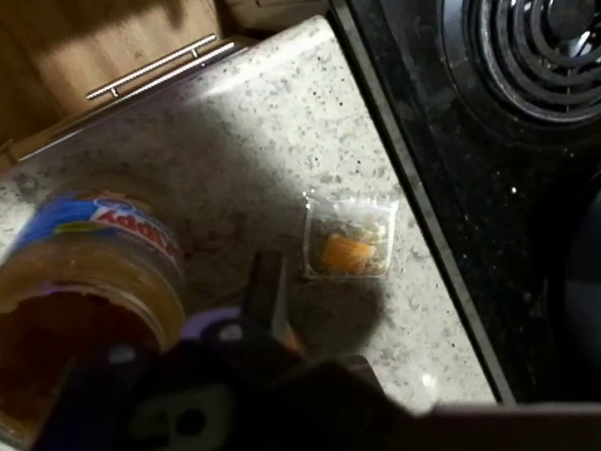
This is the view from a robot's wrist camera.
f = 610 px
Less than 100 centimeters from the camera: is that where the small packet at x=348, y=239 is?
Yep
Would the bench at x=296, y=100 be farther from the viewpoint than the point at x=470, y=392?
Nope
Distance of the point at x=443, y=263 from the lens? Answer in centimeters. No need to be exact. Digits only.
50
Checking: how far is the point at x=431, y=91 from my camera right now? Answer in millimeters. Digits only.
405
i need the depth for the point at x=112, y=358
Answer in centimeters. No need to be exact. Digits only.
11
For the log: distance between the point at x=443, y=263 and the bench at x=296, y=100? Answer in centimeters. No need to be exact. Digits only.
18
